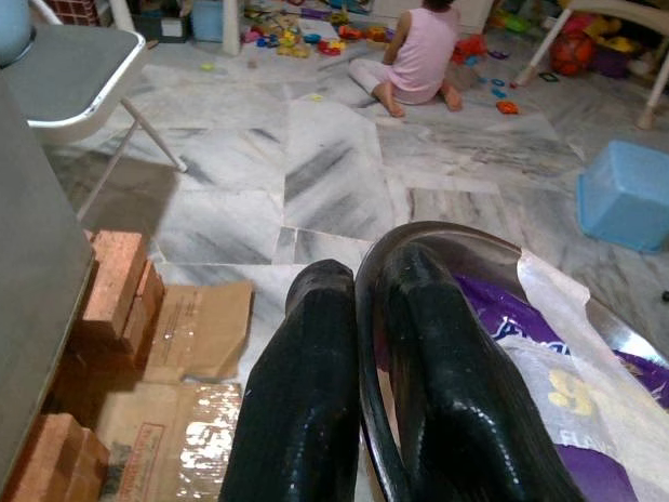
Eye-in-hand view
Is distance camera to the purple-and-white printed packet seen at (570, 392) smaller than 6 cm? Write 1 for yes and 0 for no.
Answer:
0
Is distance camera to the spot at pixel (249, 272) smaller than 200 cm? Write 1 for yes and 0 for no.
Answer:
1
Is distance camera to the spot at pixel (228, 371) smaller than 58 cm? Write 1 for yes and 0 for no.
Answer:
0
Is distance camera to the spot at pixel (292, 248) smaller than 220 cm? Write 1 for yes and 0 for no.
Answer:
1
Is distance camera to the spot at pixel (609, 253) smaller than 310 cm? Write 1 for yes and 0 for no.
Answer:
1
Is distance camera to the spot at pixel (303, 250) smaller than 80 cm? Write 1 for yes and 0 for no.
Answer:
0
